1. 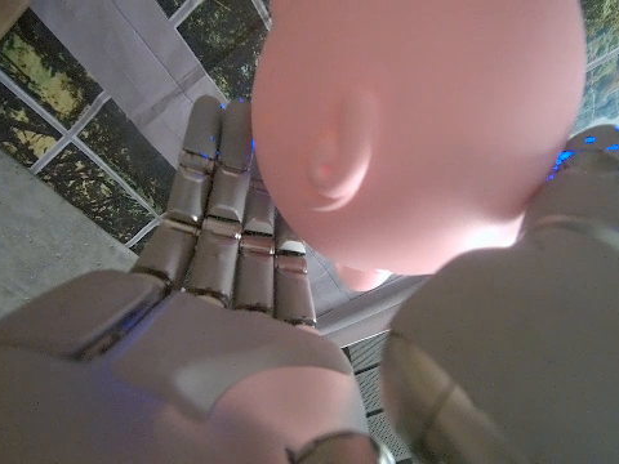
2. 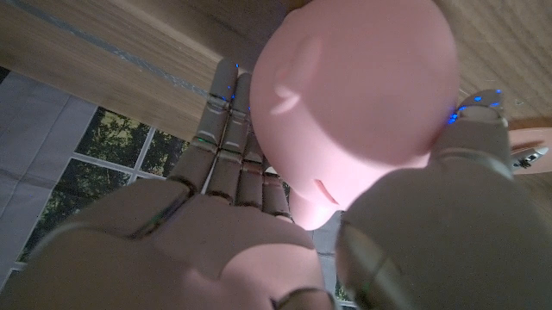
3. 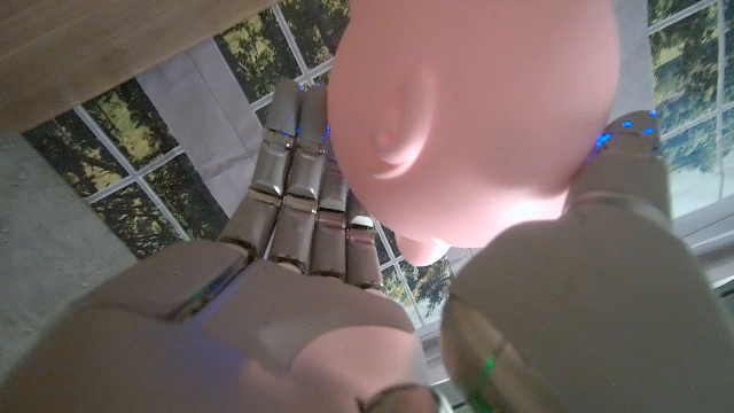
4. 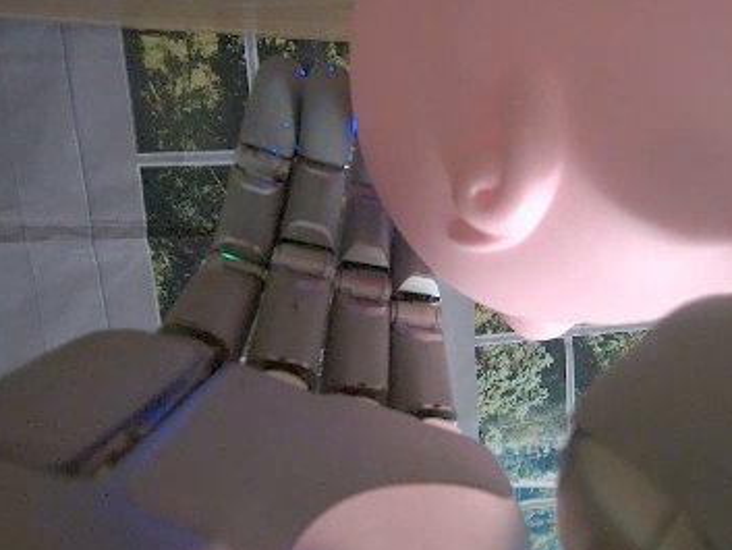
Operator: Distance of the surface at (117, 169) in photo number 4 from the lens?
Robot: Depth: 0.486 m.
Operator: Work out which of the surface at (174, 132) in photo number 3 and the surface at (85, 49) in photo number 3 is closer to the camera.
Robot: The surface at (85, 49) in photo number 3 is in front.
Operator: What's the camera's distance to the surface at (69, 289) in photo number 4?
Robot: The surface at (69, 289) in photo number 4 sits about 0.496 m away.
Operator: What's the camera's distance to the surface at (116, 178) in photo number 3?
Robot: It's about 0.491 m away.
